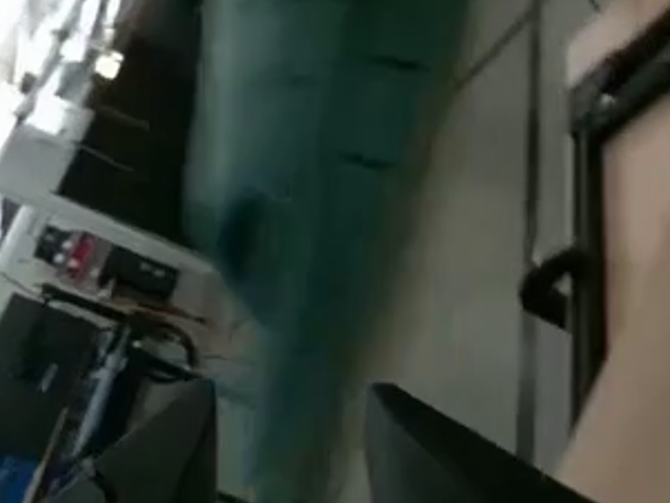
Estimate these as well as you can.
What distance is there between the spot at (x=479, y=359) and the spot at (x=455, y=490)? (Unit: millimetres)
2434
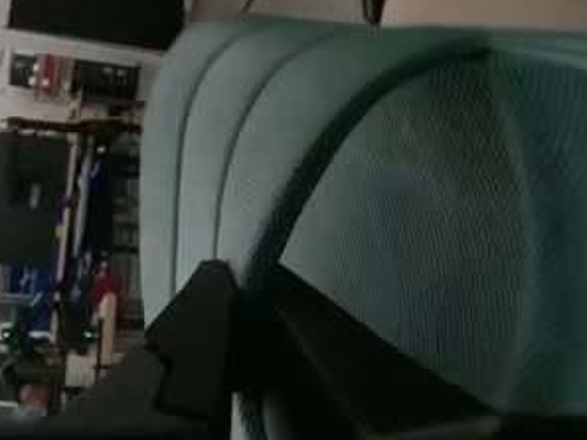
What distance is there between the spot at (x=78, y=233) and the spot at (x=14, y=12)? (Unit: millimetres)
2598
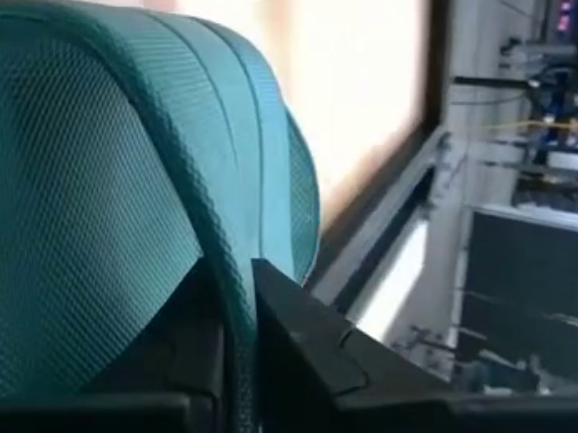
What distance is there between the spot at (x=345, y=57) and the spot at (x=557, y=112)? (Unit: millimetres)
3006
